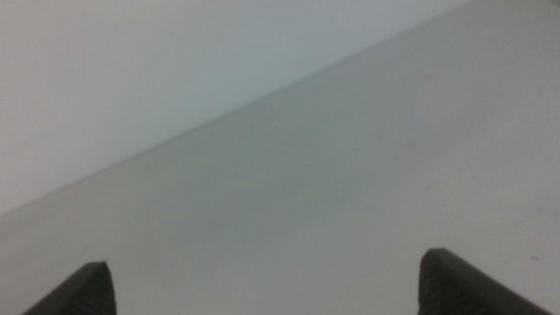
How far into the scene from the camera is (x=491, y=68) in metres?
0.691

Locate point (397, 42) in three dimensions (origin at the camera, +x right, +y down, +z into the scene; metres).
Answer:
(0.169, -0.167, 0.749)

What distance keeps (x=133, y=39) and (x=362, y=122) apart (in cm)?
29.3

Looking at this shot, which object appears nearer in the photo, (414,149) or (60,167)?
(60,167)

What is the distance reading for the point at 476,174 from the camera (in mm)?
563

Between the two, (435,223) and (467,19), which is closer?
(435,223)

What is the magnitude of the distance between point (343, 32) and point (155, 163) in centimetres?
29.1

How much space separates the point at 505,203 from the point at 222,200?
0.969ft

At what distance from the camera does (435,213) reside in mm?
531

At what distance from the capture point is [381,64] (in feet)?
2.354

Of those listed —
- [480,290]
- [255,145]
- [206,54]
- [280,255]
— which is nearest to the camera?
[480,290]

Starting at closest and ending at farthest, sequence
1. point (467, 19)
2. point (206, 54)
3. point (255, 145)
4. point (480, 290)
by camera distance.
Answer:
point (480, 290) < point (206, 54) < point (255, 145) < point (467, 19)

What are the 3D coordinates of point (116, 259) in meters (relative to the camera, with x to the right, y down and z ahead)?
(-0.171, 0.106, 0.524)

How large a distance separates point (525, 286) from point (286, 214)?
232mm

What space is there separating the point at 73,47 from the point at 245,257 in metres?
0.262

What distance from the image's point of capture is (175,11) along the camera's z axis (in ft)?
1.662

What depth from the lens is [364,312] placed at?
45.9cm

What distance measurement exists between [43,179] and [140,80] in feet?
0.498

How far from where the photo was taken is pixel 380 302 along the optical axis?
46.5 cm

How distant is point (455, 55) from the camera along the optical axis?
718 millimetres

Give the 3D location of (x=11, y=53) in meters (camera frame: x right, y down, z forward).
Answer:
(-0.238, -0.093, 0.445)

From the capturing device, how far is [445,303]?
0.106 m

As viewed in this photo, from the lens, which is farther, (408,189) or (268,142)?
(268,142)
